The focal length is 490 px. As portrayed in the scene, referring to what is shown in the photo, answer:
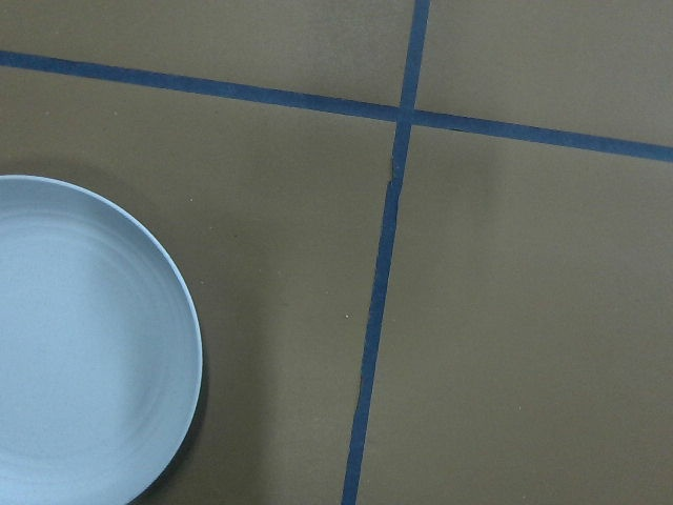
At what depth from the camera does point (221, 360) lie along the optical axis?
338 millimetres

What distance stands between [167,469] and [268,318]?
129mm

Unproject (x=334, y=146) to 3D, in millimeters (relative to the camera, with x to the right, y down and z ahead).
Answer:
(-2, -71, 332)

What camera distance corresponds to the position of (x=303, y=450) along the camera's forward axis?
342mm

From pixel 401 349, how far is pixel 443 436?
0.069 metres

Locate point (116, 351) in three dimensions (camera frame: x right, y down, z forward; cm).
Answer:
(-15.1, 6.9, 33.2)

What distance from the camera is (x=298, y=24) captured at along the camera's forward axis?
12.91 inches

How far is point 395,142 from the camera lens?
0.333m

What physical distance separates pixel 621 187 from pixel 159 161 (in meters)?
0.319

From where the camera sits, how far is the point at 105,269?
32.8cm

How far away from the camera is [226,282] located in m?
0.335

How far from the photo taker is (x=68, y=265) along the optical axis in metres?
0.327

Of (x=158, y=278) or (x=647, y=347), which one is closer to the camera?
(x=158, y=278)

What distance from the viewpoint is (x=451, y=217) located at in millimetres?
336

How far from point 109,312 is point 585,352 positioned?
0.331 m

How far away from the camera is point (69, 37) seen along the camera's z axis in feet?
1.065

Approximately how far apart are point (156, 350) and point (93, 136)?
0.151m

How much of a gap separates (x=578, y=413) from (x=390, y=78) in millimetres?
270

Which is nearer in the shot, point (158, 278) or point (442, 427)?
point (158, 278)

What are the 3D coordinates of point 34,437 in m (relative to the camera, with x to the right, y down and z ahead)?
(-0.208, 0.128, 0.332)
